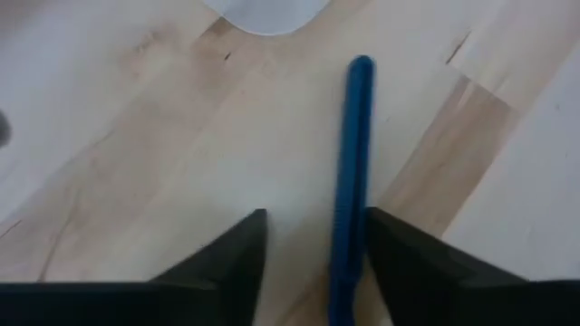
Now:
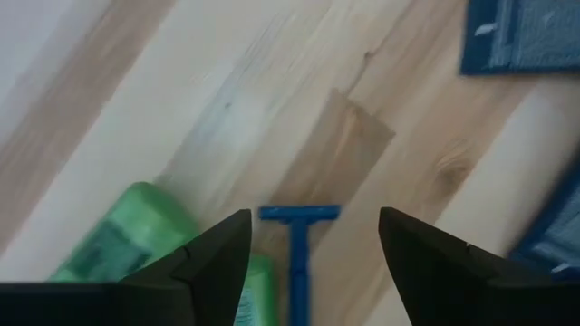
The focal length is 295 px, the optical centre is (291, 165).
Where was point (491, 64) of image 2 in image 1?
out of view
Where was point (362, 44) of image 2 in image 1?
out of view
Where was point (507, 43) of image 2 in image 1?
out of view
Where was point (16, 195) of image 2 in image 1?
out of view
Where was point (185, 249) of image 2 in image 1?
on the gripper
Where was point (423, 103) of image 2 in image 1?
out of view
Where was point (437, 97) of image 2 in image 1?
out of view
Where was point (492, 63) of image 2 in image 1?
out of view
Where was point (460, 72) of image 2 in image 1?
out of view
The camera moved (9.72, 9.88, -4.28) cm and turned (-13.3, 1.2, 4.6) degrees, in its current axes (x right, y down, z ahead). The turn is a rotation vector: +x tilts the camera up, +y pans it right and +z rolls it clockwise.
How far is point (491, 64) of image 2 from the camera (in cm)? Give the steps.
Match in image 1: out of view, so can't triangulate
Depth by eye ≈ 14.5 cm
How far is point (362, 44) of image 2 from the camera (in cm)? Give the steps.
Match in image 1: out of view, so can't triangulate
Depth by eye ≈ 15.1 cm
